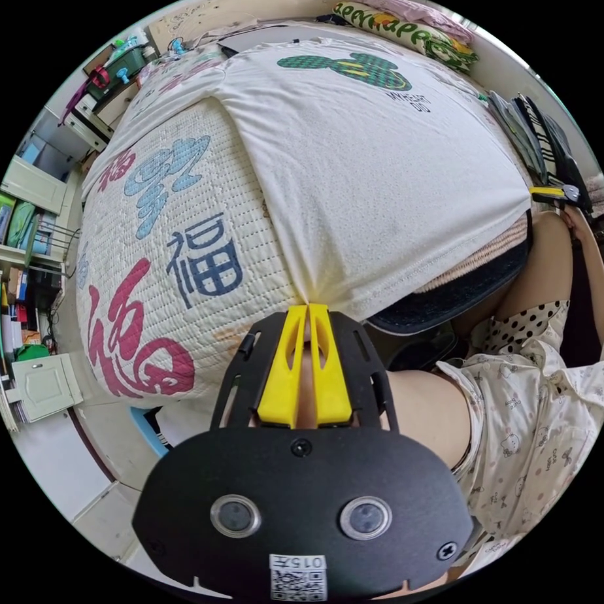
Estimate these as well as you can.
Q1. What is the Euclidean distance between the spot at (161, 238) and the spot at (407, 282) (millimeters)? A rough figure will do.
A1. 306 millimetres.

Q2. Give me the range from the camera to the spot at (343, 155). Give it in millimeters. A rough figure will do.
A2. 182 millimetres.

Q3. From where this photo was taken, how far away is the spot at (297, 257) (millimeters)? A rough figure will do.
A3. 181 millimetres.

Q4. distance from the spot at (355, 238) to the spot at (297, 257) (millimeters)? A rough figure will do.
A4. 64 millimetres.

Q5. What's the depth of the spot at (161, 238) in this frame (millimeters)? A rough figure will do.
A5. 191 millimetres.

